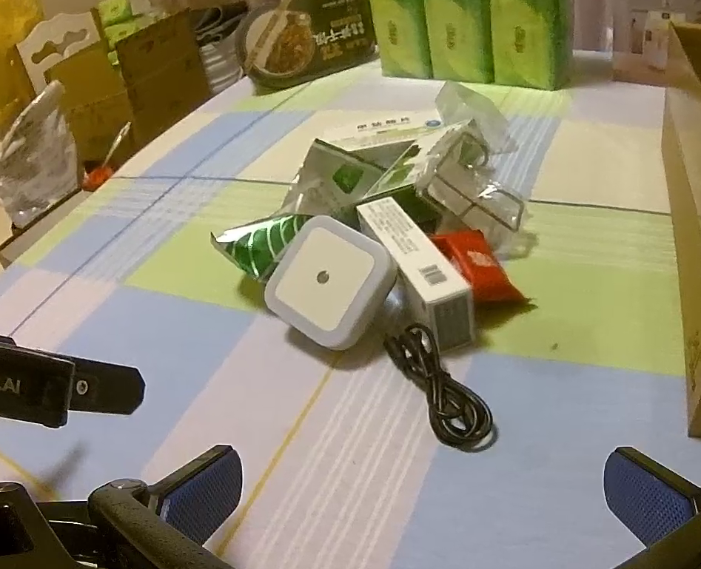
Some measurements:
depth from camera for the spot at (293,201)
38.3 cm
I want to know how far the spot at (270,504) is from the camera.
24.0 cm
From this vantage point, how far off is the spot at (420,454)?
25.0 cm
